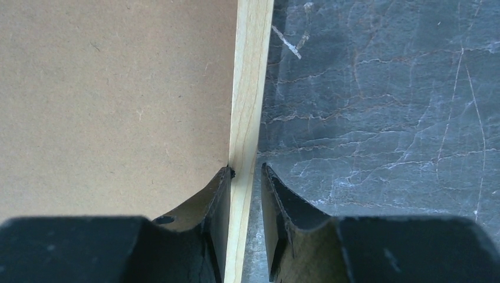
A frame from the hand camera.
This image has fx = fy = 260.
* **fingertip plane to the wooden strip at (256, 17) (cm):** 3.2
* **lateral gap from the jaws to the wooden strip at (256, 17) (cm):** right by 0.5
* **L/R offset from the jaws to the brown board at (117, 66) (cm):** left by 6.8
